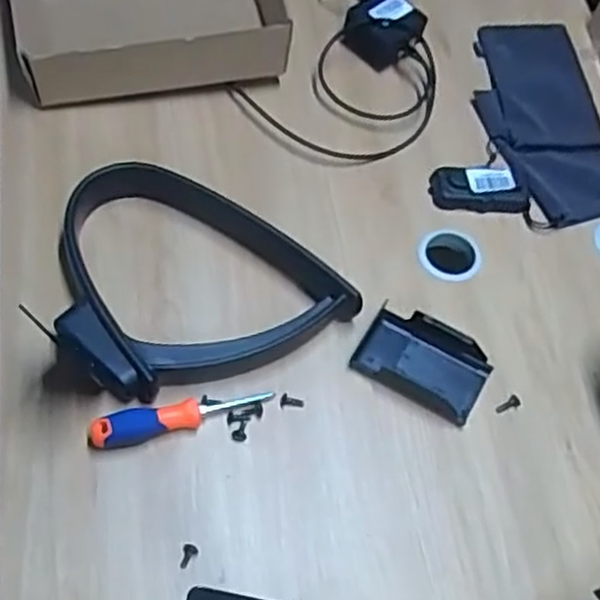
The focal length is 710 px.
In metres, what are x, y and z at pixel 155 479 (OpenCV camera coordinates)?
(-0.138, 0.172, 0.653)

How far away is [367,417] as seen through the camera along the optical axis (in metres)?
0.728

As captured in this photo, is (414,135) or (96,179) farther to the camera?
(414,135)

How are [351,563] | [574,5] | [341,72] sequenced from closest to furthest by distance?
[351,563] < [341,72] < [574,5]

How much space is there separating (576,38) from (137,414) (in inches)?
31.49

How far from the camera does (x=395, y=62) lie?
39.40 inches

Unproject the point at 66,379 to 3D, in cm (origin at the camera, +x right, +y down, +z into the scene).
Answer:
(-23.8, 8.0, 69.2)

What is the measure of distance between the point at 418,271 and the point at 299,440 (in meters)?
0.263

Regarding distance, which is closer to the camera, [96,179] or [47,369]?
[47,369]

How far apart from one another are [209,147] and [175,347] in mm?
298

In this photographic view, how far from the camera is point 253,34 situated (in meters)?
0.883

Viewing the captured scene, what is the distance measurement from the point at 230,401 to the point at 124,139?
368 millimetres

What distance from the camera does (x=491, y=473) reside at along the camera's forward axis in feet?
2.362

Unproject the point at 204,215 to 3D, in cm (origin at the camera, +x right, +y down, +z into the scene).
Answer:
(-11.0, -9.1, 81.3)

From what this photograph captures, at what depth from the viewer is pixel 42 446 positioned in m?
0.654

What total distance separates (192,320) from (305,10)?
0.535 metres

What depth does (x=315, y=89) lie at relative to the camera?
3.163ft

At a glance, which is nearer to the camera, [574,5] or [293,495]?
[293,495]

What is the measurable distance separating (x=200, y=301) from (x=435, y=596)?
0.378 meters

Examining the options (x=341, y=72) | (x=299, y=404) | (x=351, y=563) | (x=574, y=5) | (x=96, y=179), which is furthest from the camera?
(x=574, y=5)

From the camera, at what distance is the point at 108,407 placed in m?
0.692

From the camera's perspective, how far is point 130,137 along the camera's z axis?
34.65 inches

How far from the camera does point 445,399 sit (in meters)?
0.739
